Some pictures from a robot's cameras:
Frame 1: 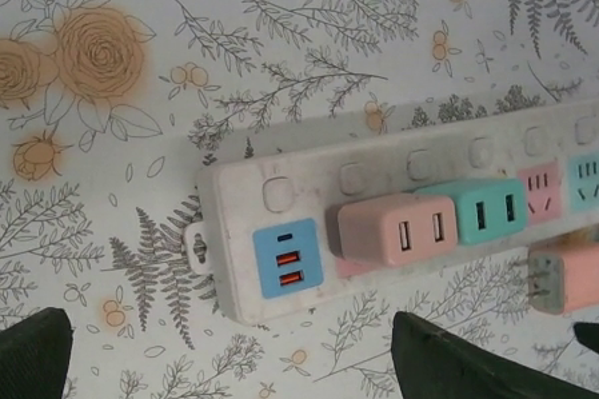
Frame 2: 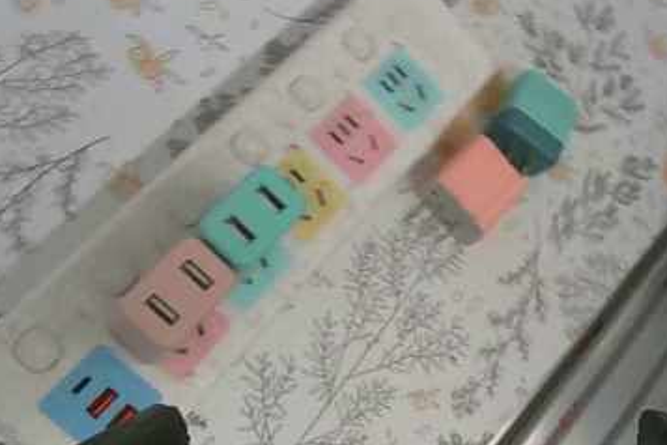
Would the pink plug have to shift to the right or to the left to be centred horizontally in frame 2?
left

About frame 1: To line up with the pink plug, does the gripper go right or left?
right

